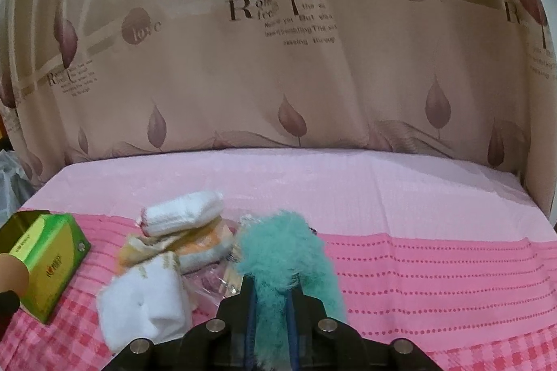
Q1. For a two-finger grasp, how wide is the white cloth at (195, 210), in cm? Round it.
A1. I'd put it at 3 centimetres.

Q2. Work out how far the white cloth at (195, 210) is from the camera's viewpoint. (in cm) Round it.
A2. Close to 21 centimetres.

